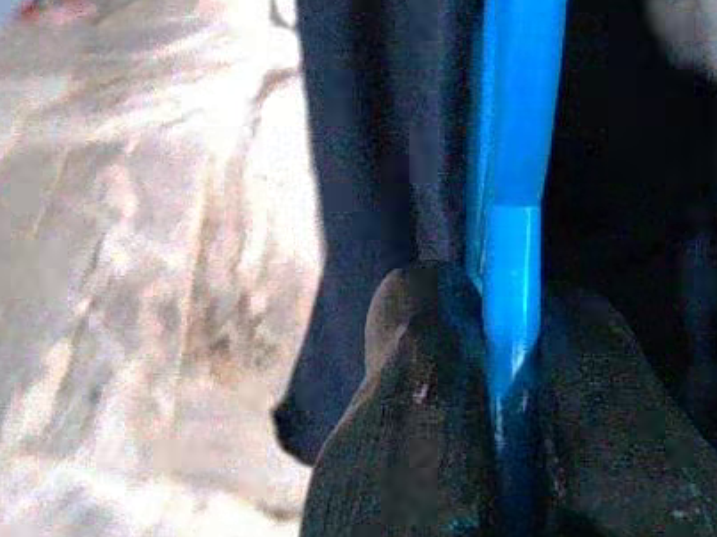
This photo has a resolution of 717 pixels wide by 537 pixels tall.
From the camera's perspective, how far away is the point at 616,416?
6.3 centimetres

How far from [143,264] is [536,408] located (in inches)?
49.49

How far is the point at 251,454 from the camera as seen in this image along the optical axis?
3.180ft

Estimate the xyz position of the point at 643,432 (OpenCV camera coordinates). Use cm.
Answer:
(2.5, 1.4, 6.1)

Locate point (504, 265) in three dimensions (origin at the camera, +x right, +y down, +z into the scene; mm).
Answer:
(16, 0, 77)

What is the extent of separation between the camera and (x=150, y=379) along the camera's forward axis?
108.2 centimetres

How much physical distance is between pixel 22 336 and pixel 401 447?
48.71 inches

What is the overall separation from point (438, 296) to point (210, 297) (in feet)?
3.72

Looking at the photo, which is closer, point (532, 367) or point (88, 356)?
point (532, 367)

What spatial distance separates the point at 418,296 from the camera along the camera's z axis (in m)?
0.08

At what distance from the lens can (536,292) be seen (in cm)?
7.6

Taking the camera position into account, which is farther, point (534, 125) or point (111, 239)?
point (111, 239)

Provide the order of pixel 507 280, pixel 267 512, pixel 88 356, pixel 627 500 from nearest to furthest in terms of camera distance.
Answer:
pixel 627 500 → pixel 507 280 → pixel 267 512 → pixel 88 356

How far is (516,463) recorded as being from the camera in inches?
2.79

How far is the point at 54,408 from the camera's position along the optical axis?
1070 mm

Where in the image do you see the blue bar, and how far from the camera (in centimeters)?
(513, 109), 7.3 centimeters

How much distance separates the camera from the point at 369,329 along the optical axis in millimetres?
84

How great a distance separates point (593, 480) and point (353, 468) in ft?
0.07
